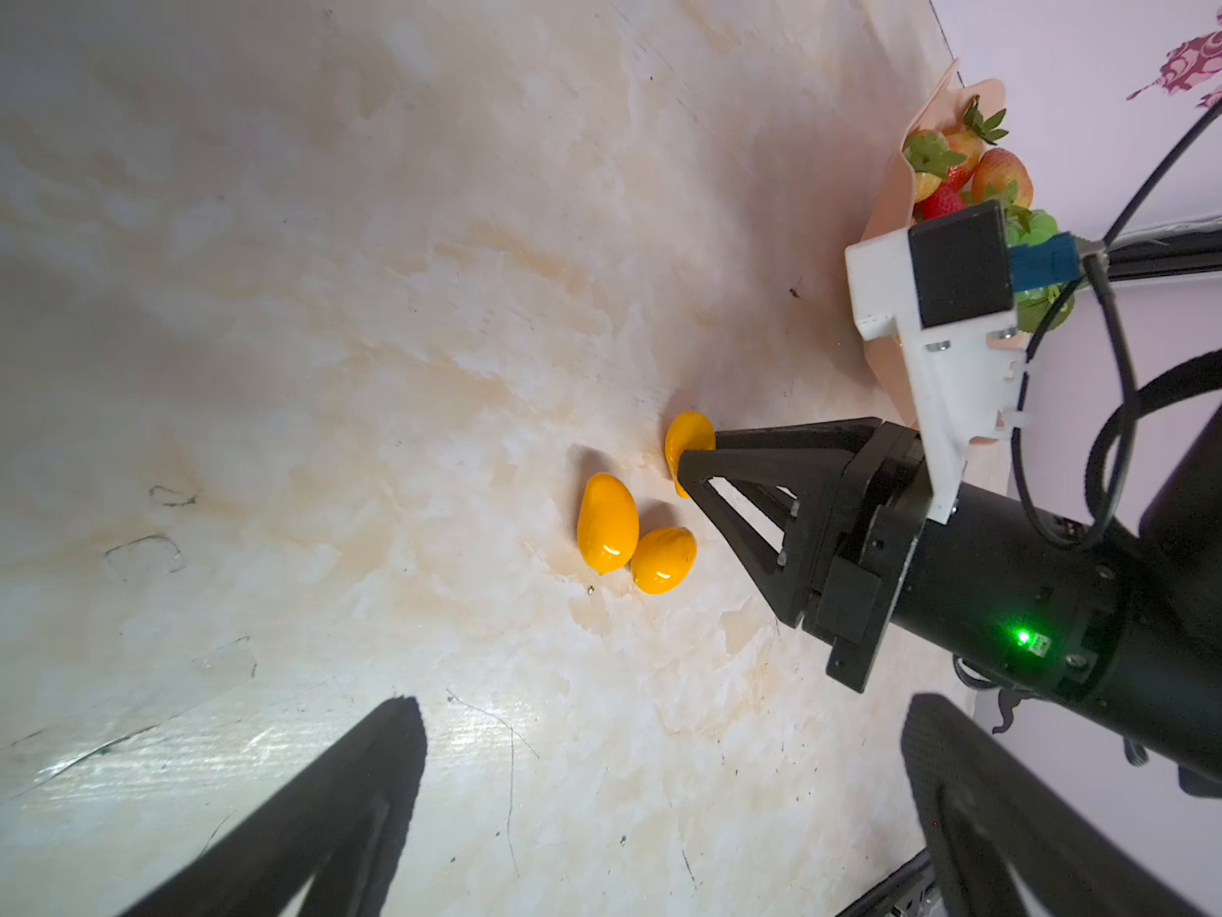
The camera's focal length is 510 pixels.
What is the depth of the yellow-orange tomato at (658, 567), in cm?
22.0
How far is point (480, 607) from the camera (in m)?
0.190
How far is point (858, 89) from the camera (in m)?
0.350
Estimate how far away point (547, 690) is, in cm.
21.4
